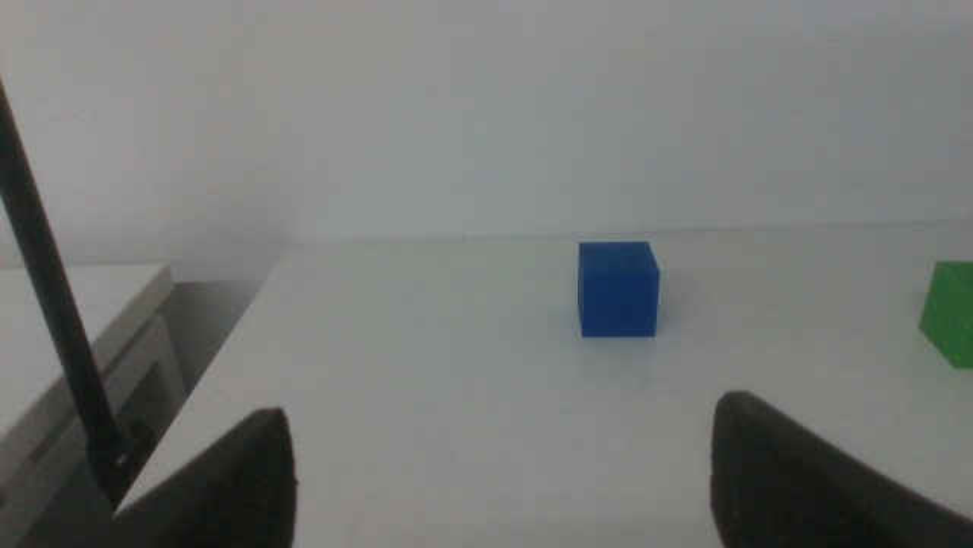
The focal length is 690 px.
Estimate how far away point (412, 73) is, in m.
0.58
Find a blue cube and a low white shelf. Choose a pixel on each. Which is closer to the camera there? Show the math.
Blue cube: at (619, 286), depth ≈ 46.4 cm
Low white shelf: at (116, 302), depth ≈ 57.9 cm
Depths: 46.4 < 57.9
Answer: blue cube
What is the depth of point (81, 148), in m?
0.62
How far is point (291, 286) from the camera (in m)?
0.59
